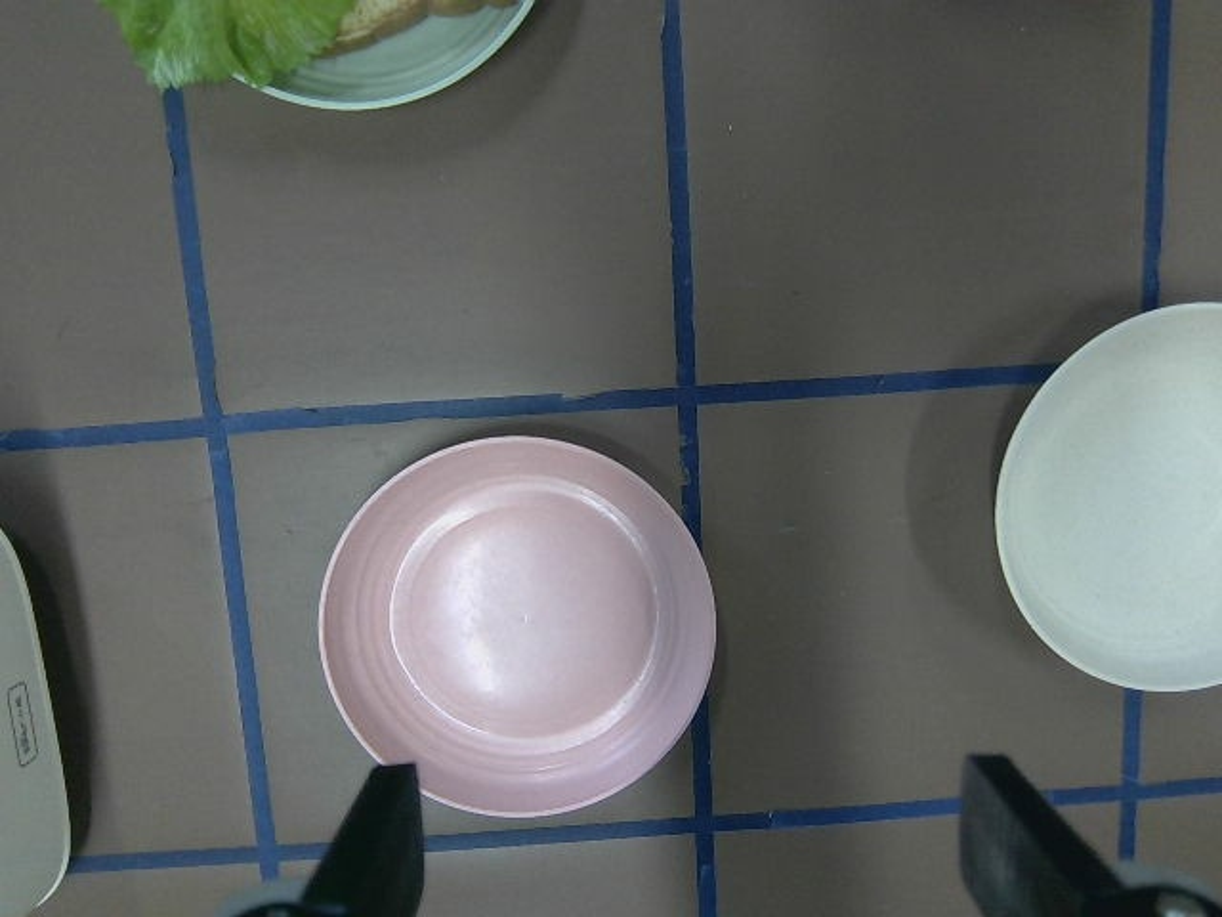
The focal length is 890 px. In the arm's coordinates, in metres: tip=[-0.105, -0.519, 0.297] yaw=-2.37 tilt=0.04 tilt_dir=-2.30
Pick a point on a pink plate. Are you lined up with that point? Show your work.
Pink plate: pixel (516, 623)
Going straight down, the gripper lands at: (623, 506)
Gap right in the picture ~ -0.059 m
Gap up in the picture ~ -0.062 m
Picture right, in the arm's axes = (cos(yaw), sin(yaw)) = (cos(-2.37), sin(-2.37)) = (-0.717, -0.697)
Picture up, in the arm's axes = (-sin(yaw), cos(yaw)) = (0.697, -0.717)
Move = gap right * picture right + gap up * picture up = -0.059 * (-0.717, -0.697) + (-0.062) * (0.697, -0.717) = (-0.001, 0.086) m
New position = tip + move = (-0.105, -0.519) + (-0.001, 0.086) = (-0.106, -0.433) m
Distance to move = sqrt((-0.001)**2 + 0.086**2) = 0.086 m
Lined up (within 0.02 m)? 0.086 >= 0.02, so no
